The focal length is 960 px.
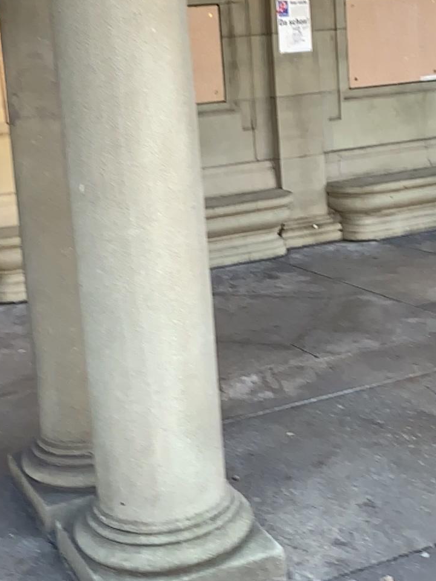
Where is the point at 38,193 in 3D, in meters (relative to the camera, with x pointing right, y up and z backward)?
(-0.63, 0.34, -3.34)

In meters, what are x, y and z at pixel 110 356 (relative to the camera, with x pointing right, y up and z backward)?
(-0.32, -0.19, -2.86)

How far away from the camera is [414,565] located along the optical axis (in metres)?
3.11

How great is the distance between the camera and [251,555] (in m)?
3.03

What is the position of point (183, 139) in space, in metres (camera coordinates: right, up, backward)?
(-0.10, 0.44, -2.79)

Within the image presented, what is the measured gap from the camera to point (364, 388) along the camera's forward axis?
4586 mm

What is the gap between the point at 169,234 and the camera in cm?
281

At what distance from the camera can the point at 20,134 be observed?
338 centimetres

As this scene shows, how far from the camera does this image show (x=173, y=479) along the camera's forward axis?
2961 millimetres

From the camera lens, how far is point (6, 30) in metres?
3.28

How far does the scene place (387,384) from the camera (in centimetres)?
462

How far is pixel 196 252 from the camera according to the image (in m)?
2.92
